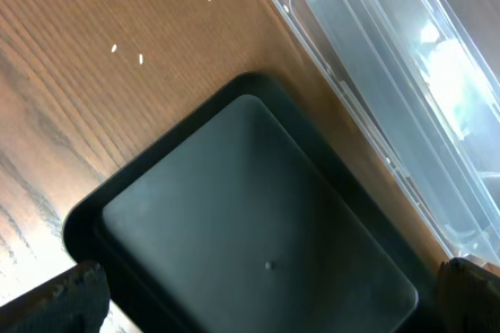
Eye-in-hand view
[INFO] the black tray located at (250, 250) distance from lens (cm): 30.2
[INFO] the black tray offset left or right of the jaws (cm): 1.7 left
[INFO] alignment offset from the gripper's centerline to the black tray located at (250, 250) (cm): 1.7 left; 13.5 down
